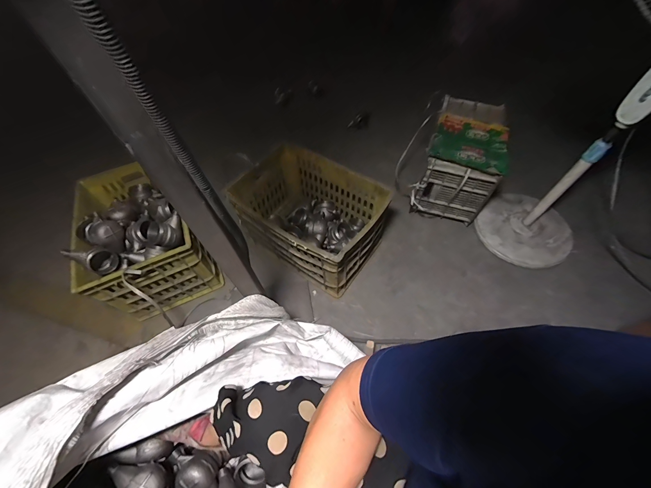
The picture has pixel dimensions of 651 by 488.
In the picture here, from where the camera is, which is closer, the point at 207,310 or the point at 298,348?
the point at 298,348

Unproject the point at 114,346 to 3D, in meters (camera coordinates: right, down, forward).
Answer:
(-0.779, 0.380, 1.020)

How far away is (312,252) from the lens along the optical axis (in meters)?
0.85

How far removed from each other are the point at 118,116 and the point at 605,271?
1.51 metres

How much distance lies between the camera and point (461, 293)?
104.1 centimetres

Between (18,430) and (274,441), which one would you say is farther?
(18,430)

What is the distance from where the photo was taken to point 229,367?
625mm

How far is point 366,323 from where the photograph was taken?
3.324ft

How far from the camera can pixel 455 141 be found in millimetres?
1055

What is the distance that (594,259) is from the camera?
42.35 inches

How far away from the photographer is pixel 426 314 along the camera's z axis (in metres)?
1.03

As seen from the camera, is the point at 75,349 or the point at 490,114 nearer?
the point at 75,349

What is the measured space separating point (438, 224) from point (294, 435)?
1104 millimetres

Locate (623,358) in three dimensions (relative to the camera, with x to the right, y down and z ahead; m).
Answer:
(0.200, 0.078, 0.186)

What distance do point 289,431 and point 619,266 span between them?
1.36 metres

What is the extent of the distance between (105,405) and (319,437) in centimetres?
43.5

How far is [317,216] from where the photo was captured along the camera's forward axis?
3.632 feet

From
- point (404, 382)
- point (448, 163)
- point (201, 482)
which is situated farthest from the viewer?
point (448, 163)

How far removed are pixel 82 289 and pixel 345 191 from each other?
900 millimetres

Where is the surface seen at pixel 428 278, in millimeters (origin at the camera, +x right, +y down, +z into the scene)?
(411, 138, 1104)

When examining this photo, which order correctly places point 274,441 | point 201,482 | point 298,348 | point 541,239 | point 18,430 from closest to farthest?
1. point 274,441
2. point 18,430
3. point 201,482
4. point 298,348
5. point 541,239

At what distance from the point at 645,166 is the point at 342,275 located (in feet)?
3.57

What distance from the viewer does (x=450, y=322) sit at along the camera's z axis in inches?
39.19
